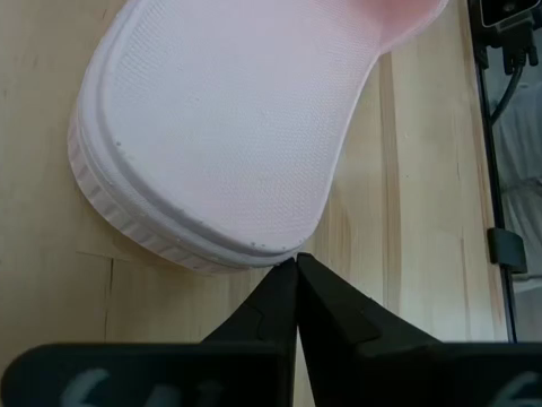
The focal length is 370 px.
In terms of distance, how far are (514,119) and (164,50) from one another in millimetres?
337

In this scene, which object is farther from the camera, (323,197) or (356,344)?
(323,197)

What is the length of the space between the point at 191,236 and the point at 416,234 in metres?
0.156

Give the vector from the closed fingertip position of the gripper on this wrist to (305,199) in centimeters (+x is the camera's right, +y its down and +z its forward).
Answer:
(0.4, -2.1, 0.7)

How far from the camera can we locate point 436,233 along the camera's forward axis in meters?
0.225

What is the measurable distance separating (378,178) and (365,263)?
49mm

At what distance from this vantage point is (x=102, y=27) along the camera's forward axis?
11.5 centimetres

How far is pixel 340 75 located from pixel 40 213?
0.360 ft

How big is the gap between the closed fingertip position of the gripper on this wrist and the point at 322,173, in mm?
35

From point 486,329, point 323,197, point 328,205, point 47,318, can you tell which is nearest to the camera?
point 47,318

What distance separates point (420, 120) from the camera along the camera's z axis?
0.242 m

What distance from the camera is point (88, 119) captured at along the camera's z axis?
0.266 ft

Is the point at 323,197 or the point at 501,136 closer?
the point at 323,197

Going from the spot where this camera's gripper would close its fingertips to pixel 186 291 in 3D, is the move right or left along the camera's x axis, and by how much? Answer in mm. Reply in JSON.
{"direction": "left", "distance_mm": 33}

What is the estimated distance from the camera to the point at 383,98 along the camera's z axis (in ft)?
0.713

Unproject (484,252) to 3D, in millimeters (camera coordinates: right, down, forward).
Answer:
(153, 35, 264)

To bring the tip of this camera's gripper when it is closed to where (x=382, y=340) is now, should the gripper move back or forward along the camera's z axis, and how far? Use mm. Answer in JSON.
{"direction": "back", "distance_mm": 51}

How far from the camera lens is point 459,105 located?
290mm

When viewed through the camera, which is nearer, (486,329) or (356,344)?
(356,344)

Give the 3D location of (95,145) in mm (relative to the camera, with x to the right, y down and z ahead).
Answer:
(-39, -13, 81)

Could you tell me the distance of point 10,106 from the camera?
94 mm

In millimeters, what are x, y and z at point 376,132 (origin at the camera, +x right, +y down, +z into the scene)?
(58, -39, 204)

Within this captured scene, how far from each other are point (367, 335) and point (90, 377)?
0.141 ft

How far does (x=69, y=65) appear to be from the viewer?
0.347 ft

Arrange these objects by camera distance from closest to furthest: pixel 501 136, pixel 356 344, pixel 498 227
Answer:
pixel 356 344 < pixel 498 227 < pixel 501 136

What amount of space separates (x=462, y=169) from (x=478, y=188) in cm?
2.5

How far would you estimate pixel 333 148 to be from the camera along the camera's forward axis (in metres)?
0.130
